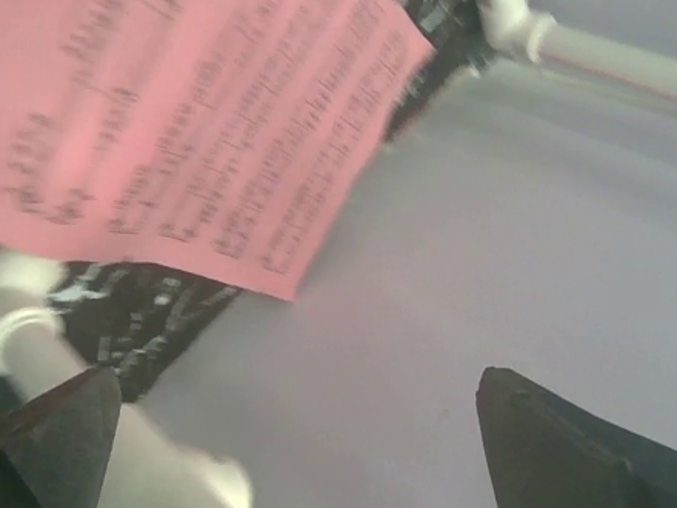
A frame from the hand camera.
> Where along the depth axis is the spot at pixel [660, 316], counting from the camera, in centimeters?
Its depth is about 41.7 cm.
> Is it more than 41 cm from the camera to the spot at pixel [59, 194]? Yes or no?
no
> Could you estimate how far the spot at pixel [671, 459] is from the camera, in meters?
0.089 m or so.
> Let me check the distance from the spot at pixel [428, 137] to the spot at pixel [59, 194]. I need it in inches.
My estimate is 13.0 in.
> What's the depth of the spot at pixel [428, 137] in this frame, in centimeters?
Approximately 54.6 cm.
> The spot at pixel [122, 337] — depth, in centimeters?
It's roughly 38.9 cm from the lens.
